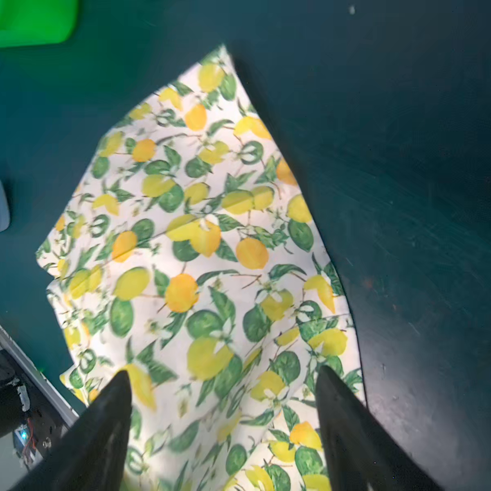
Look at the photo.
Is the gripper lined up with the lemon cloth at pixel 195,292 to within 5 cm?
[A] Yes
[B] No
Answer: [A] Yes
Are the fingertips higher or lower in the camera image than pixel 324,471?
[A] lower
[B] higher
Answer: [B] higher
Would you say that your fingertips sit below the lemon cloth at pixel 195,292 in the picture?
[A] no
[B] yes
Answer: [B] yes
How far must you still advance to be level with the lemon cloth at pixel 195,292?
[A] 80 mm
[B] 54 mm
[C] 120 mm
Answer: [A] 80 mm
